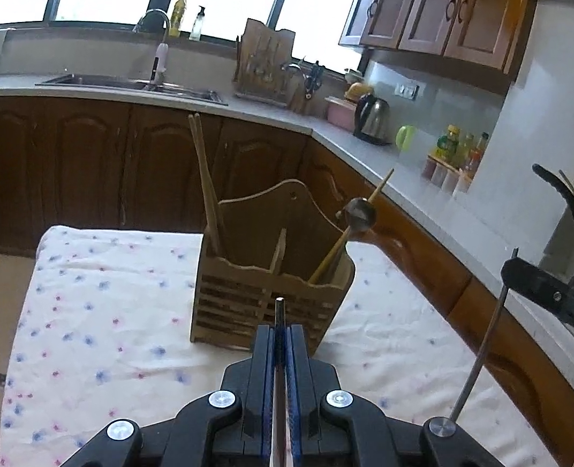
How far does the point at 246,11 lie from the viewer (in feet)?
4.51

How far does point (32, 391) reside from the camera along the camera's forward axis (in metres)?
0.23

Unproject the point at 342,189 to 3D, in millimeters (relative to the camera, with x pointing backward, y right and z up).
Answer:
(-1085, 182, 144)

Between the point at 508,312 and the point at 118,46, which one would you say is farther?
the point at 118,46

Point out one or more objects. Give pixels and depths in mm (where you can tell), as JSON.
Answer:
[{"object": "wooden utensil holder", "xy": [270, 297]}, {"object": "cloth-covered counter", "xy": [104, 313], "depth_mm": 360}, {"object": "spoon", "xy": [359, 214]}]

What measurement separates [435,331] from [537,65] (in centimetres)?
82.2

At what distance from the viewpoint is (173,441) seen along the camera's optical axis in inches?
2.38

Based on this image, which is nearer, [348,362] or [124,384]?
[124,384]

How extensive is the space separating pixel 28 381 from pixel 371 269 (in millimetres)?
559

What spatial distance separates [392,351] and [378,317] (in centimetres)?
6.9

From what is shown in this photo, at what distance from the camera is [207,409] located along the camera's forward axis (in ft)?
0.24

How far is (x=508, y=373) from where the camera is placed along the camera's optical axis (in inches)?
16.76

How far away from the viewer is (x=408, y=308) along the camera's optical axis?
20.15 inches

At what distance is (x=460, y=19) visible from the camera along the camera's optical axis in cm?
84.3

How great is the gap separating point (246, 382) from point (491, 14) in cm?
116.1

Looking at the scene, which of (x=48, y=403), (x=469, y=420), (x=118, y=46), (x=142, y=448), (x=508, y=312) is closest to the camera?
(x=142, y=448)

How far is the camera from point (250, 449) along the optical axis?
6.4 centimetres

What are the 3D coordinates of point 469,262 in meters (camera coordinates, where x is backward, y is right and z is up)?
(-0.538, 0.330, -0.051)
